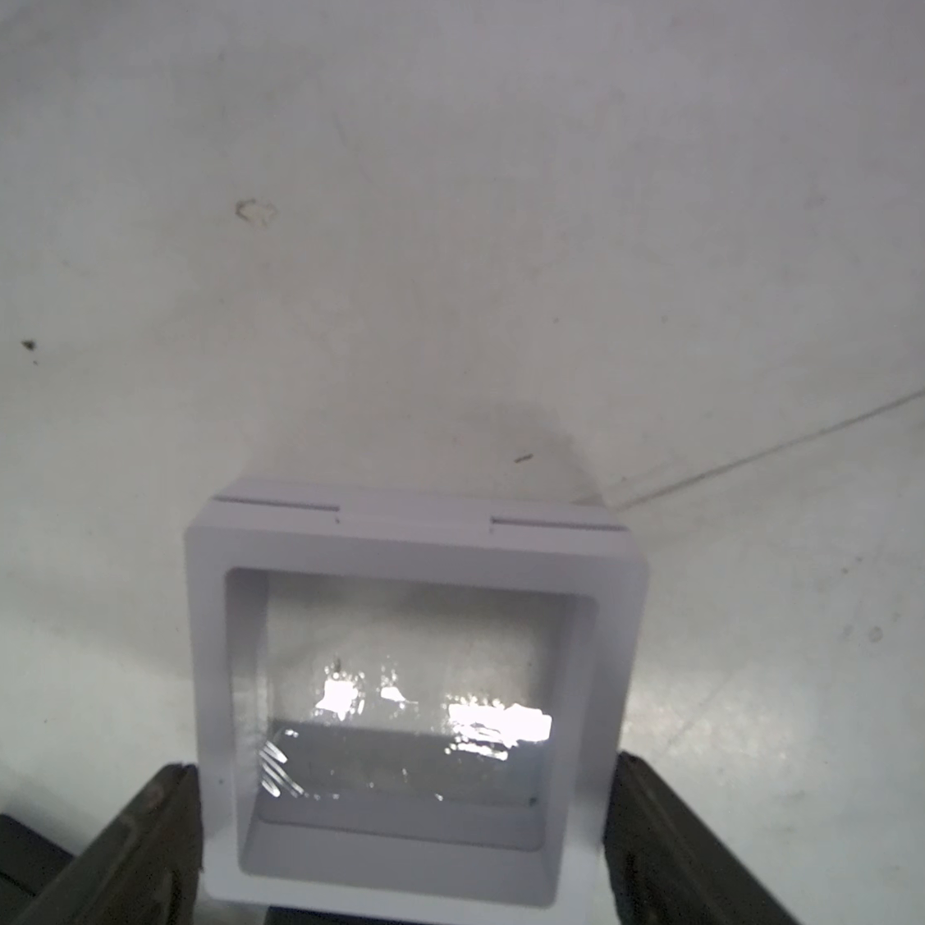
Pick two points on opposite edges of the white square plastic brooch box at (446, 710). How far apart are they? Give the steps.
Actual size ~ 6.5 cm
Edges: (195, 689), (620, 725)
Size in pixels = sqrt((620 - 195)**2 + (725 - 689)**2) = 427 px
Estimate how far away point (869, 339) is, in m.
0.084
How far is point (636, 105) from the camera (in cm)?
7.8
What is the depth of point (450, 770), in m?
0.110
